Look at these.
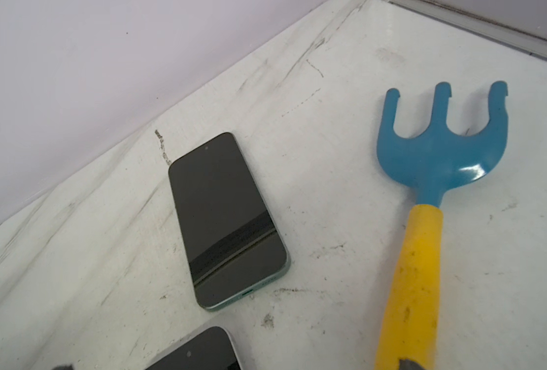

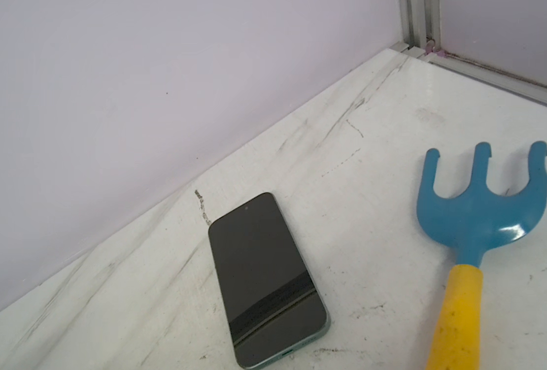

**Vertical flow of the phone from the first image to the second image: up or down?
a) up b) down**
b)

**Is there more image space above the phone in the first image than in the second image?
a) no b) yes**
a)

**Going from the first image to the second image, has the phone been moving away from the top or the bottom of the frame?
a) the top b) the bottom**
a)

